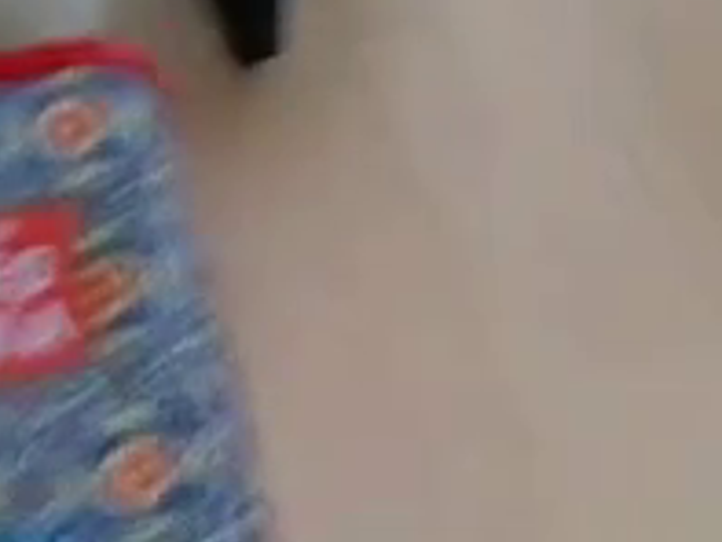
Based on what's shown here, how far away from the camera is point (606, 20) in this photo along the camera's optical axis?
0.238 m

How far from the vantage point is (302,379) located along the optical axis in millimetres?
183

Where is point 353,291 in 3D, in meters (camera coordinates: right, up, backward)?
(-0.002, -0.003, -0.193)

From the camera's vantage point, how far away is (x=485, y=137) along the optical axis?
0.216 meters

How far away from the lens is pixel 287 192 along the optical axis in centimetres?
20.3

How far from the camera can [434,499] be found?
0.174 m

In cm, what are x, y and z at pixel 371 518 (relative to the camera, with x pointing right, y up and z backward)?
(0.1, -3.6, -17.1)

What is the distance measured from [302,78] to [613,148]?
0.189ft

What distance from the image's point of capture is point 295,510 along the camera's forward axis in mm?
170

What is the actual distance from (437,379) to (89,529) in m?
0.083

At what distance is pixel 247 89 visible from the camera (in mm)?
216

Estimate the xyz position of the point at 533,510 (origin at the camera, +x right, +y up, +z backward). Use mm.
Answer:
(25, -35, -175)

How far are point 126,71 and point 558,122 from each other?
0.324 ft

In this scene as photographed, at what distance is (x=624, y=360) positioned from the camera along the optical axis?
0.192 metres

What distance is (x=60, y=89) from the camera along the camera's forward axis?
14.2 centimetres
